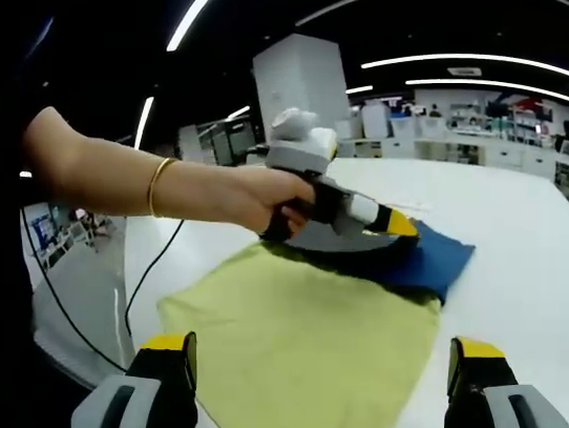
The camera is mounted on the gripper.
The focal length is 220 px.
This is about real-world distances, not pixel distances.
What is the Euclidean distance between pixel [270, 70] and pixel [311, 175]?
352.0 centimeters.
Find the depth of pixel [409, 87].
535.6 centimeters.
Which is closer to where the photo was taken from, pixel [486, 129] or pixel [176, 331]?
Pixel [176, 331].
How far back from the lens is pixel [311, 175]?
20.9 centimeters.
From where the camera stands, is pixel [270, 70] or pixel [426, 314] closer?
Pixel [426, 314].
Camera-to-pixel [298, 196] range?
21.1 centimeters.
